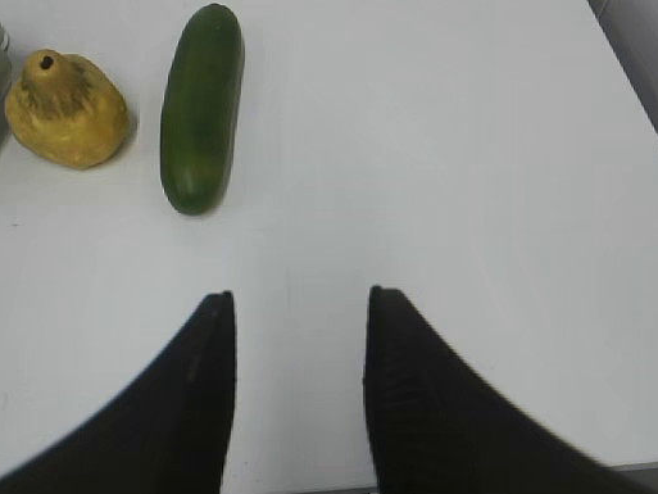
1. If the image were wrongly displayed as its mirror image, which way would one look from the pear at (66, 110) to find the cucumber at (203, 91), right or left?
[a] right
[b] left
[b]
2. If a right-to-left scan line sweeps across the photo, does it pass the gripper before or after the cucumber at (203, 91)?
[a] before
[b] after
[a]
